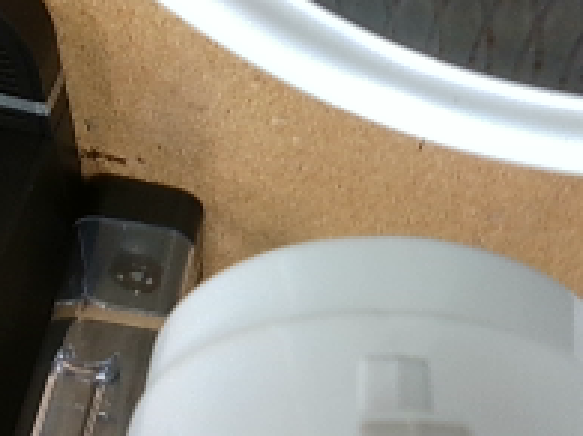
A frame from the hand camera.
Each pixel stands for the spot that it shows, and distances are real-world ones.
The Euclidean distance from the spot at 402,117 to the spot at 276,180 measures 34.8 cm.
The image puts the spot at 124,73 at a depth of 49.5 cm.
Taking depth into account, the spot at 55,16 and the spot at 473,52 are 32.2 cm apart.
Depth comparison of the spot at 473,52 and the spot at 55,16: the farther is the spot at 55,16.
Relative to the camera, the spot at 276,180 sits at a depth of 54.7 cm.
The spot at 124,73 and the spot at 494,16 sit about 33.3 cm from each other.
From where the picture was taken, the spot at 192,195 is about 57.6 cm away.
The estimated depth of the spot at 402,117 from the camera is 20.1 cm.
